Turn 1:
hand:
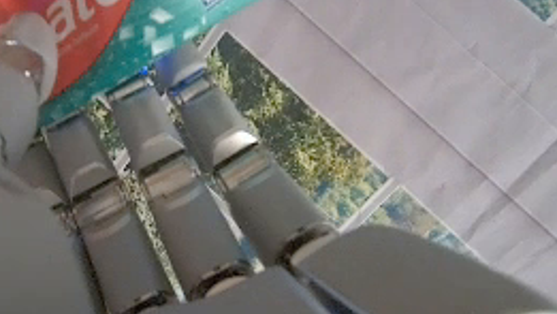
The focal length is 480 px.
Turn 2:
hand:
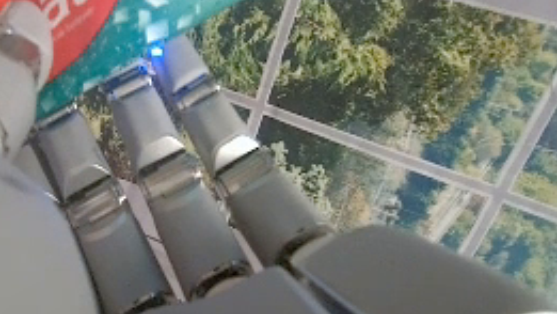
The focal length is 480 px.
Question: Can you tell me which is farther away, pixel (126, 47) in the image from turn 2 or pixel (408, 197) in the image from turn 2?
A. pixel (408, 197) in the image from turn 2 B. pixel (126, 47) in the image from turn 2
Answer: A. pixel (408, 197) in the image from turn 2

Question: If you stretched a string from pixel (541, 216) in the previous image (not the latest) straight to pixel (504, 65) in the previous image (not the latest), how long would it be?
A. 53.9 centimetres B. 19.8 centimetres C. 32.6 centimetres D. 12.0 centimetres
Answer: D. 12.0 centimetres

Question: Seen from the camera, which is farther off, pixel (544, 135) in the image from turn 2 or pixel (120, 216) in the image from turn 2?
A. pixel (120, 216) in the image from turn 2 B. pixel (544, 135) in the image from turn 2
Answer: B. pixel (544, 135) in the image from turn 2

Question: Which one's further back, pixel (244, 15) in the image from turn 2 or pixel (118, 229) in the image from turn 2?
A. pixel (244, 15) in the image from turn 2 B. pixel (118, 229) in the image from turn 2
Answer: A. pixel (244, 15) in the image from turn 2

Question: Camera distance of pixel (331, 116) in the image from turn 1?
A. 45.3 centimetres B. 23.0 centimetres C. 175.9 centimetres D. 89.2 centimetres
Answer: A. 45.3 centimetres

